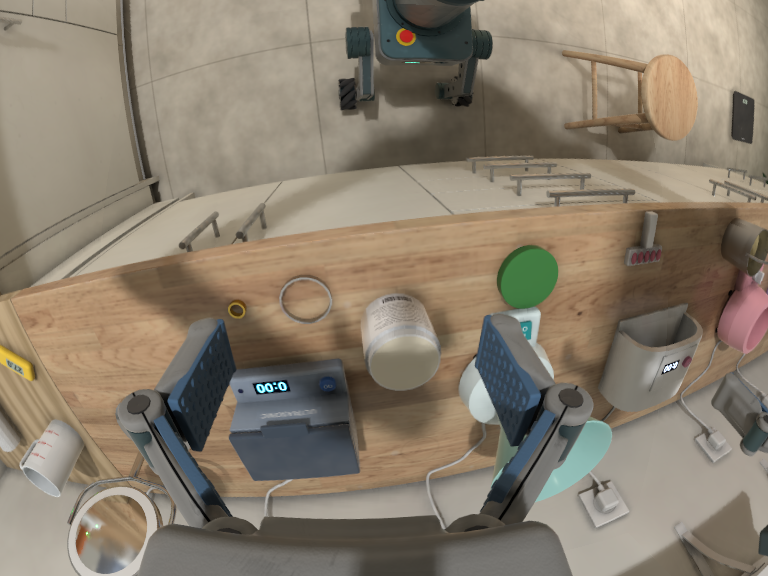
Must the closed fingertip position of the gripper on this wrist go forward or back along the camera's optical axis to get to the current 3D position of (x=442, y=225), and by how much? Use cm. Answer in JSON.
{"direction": "forward", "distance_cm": 28.4}

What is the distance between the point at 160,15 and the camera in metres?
0.865

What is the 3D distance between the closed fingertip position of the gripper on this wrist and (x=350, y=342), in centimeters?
34.9

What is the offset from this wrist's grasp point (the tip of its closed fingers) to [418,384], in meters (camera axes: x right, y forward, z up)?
(0.051, 0.275, -0.091)

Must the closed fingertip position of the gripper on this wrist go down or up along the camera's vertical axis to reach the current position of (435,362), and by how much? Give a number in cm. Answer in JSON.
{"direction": "down", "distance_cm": 6.2}

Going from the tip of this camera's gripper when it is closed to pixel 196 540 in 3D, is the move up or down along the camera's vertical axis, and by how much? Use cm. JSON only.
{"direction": "down", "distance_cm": 1.9}

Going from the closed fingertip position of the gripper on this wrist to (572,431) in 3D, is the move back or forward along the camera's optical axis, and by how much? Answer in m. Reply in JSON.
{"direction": "back", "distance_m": 0.048}

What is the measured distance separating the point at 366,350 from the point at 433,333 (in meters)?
0.076

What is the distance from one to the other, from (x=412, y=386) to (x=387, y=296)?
0.113 metres

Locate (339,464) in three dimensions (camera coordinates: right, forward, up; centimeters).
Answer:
(-6.1, 45.2, -24.1)

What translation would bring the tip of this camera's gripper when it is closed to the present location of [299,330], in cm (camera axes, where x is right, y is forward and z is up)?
(-9.9, 32.6, -3.4)

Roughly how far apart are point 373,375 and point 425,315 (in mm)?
94

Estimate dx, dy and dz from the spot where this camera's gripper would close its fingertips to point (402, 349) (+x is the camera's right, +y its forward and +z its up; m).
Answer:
(0.031, 0.248, -0.045)

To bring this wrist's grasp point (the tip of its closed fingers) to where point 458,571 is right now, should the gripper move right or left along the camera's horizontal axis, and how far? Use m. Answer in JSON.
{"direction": "right", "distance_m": 0.022}

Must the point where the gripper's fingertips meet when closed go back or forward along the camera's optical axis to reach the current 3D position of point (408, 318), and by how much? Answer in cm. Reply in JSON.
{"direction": "forward", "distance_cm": 26.1}

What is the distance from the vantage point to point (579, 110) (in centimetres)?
120.9

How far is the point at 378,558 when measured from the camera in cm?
4.3

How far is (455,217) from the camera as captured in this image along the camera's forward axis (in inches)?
17.34

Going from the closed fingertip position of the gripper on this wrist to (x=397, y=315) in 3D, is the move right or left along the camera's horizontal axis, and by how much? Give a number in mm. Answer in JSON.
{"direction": "right", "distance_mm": 26}

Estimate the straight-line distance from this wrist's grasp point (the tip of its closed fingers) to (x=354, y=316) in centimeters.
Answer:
32.7
